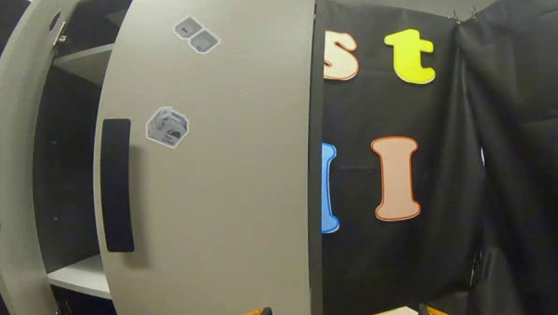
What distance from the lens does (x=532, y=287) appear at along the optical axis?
0.517 m

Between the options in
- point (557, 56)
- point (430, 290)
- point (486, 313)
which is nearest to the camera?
point (557, 56)

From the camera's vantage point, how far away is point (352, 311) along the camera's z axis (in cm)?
94.8

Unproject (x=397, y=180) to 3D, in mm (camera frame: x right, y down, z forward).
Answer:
(423, 89, 1002)

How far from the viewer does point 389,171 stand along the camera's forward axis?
1007 mm

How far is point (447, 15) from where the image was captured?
104.0 cm

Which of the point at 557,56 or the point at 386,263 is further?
the point at 386,263

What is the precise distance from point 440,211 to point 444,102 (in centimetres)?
48.4

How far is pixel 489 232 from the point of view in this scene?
81.7cm

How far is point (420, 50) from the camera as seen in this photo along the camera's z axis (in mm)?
1041

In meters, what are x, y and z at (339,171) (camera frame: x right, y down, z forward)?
(0.210, 0.052, 1.012)

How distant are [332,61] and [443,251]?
905 mm

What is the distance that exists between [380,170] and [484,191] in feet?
1.307

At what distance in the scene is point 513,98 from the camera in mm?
680

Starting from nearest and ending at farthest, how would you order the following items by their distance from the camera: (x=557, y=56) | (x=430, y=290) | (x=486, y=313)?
1. (x=557, y=56)
2. (x=486, y=313)
3. (x=430, y=290)

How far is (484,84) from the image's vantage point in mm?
849

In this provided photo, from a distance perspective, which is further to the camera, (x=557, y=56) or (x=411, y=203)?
(x=411, y=203)

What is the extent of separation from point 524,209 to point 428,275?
0.482m

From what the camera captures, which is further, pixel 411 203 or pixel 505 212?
pixel 411 203

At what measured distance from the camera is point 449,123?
987mm

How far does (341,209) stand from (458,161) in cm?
48.6

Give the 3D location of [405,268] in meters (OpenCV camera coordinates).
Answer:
(0.456, 0.468, 0.958)

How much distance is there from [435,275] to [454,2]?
136.2 centimetres
